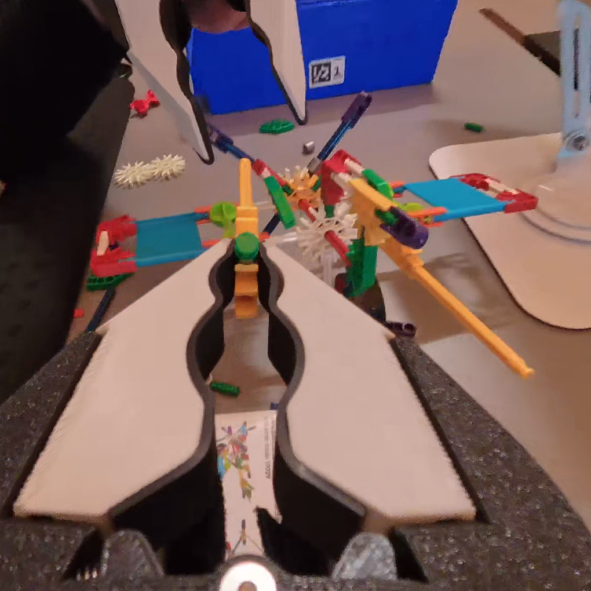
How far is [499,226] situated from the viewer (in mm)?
384

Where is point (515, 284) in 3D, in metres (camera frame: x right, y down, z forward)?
(0.150, -0.007, 0.339)

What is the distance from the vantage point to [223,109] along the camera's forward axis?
1.736 feet

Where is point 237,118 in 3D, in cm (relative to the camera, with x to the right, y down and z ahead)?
(-6.9, -20.2, 52.7)

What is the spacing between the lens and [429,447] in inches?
2.95

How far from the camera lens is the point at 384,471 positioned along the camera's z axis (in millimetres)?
70

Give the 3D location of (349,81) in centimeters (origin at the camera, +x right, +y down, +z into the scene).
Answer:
(5.9, -24.5, 54.2)

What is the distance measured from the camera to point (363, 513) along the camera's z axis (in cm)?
6.6

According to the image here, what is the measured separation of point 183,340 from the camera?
91 millimetres

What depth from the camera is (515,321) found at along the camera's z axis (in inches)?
12.66

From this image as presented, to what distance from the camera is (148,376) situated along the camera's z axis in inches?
3.24

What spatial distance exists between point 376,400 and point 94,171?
431 millimetres

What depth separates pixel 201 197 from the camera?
1.394ft
